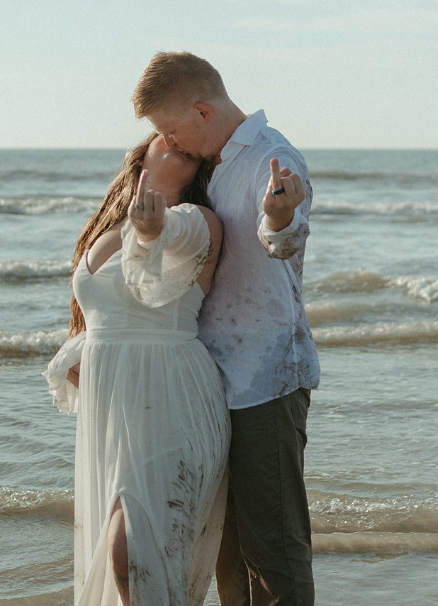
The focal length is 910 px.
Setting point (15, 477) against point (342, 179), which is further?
point (342, 179)

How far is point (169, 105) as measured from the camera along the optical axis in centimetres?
253

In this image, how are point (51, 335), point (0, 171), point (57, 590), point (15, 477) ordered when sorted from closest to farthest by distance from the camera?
point (57, 590)
point (15, 477)
point (51, 335)
point (0, 171)

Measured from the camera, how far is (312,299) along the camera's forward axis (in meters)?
10.2

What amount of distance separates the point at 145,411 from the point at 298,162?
80 centimetres

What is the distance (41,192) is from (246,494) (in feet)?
70.8

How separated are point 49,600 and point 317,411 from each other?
2.67m

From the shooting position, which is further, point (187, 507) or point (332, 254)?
point (332, 254)

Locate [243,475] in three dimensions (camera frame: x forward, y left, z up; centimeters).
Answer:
(265, -7, -50)

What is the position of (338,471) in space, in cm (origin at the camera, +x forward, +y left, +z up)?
(498, -65, -91)

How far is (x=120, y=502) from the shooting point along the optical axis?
2.45 m

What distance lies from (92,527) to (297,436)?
636 millimetres

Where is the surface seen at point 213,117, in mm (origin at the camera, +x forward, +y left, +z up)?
(2612, 15, 538)

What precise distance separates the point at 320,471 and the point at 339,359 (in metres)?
2.59

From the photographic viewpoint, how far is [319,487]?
477 centimetres

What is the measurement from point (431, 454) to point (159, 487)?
3146 millimetres

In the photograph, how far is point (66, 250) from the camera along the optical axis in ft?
44.3

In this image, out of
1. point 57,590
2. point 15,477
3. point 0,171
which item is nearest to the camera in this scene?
point 57,590

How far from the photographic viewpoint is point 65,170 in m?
32.0

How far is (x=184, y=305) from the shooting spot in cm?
255

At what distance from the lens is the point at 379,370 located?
7.17 meters

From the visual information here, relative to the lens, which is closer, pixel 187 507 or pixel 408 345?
pixel 187 507

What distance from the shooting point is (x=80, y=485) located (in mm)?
2611
